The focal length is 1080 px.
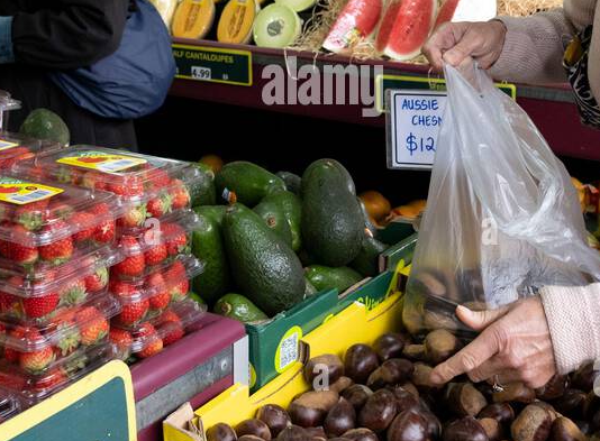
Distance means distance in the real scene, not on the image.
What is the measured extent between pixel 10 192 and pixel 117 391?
0.34 meters

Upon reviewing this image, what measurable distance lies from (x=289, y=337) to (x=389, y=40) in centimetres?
203

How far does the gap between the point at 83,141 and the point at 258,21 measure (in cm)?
118

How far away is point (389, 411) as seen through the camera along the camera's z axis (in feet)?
5.51

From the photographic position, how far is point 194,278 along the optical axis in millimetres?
1995

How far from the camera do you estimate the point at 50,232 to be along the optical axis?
1.47m

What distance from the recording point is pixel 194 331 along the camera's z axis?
5.64 ft

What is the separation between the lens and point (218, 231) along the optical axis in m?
2.02

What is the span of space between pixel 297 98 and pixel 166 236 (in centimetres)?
207

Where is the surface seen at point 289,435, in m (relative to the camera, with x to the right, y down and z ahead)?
(-0.02, 0.31, 1.61)

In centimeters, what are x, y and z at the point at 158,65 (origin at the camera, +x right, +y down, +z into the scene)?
(-40, -44, 303)

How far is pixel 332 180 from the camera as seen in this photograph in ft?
7.58

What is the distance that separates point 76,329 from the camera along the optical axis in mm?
1517

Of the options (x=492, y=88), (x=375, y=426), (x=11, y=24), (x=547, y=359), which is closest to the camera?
(x=547, y=359)

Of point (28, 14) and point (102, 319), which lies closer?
point (102, 319)

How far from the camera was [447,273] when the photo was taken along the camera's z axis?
1.93 meters

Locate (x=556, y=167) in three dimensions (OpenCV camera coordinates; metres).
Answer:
(0.48, -0.10, 2.01)

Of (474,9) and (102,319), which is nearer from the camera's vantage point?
(102,319)

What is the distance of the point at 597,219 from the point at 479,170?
1.49 metres

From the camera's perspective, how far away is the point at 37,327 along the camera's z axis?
1481 mm

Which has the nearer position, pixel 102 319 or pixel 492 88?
pixel 102 319

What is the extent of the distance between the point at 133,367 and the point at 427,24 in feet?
7.72

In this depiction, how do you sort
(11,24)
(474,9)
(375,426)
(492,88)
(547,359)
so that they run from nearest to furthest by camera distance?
(547,359) < (375,426) < (492,88) < (11,24) < (474,9)
